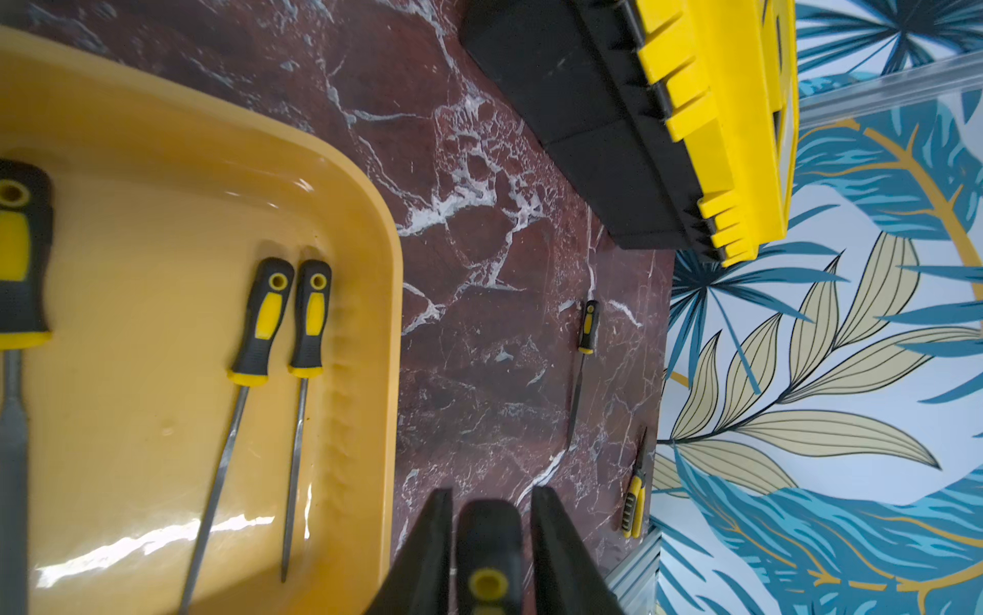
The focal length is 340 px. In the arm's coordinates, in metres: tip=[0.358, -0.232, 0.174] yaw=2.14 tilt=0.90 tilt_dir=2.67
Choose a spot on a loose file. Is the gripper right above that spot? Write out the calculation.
Loose file: at (588, 327)
Going straight down, the gripper lands at: (299, 390)
Error right in the image ≈ 0.316 m
Error up in the image ≈ 0.006 m
Image right, in the arm's axes = (cos(yaw), sin(yaw)) = (cos(2.14), sin(2.14)) = (-0.539, 0.842)
Image up, in the arm's axes = (-sin(yaw), cos(yaw)) = (-0.842, -0.539)
Move = error right × image right + error up × image up = 0.316 × (-0.539, 0.842) + 0.006 × (-0.842, -0.539) = (-0.175, 0.263) m
Target = tip + move = (0.358, -0.232) + (-0.175, 0.263) = (0.183, 0.031) m
Distance to move = √((-0.175)² + 0.263²) = 0.316 m
Lined up (within 0.02 m)? 0.316 ≥ 0.02, so no
